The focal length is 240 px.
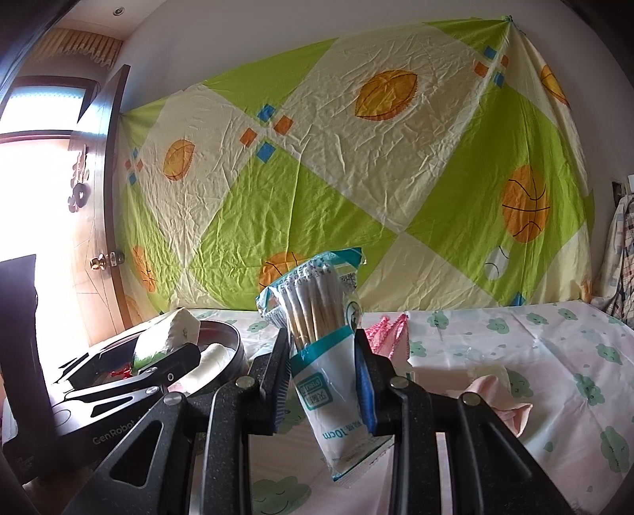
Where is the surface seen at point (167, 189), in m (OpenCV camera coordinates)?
(-0.447, -0.243, 0.582)

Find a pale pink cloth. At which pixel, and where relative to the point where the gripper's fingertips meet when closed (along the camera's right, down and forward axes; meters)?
(495,396), offset (0.154, 0.073, 0.023)

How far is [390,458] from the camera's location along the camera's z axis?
158mm

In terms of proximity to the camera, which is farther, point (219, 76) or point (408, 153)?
point (219, 76)

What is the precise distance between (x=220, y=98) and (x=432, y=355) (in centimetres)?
73.4

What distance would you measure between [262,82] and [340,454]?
0.661 meters

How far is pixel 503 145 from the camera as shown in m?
0.340

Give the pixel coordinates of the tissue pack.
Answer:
[174,333]

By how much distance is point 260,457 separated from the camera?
0.175m

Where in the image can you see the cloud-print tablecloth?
(555,357)

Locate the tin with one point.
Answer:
[234,337]

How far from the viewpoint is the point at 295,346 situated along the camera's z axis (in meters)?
0.111

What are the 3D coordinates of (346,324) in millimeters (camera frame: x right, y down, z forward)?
(12, 24, 111)

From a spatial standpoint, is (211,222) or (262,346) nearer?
(262,346)

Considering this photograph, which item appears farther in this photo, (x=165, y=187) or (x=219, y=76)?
(x=165, y=187)

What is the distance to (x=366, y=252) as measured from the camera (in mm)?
478

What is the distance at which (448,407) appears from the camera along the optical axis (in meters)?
0.066

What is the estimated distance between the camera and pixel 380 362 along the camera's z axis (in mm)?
92

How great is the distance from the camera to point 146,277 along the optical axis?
0.695 m

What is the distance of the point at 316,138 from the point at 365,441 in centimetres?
49.8

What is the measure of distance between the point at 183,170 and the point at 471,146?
0.699m
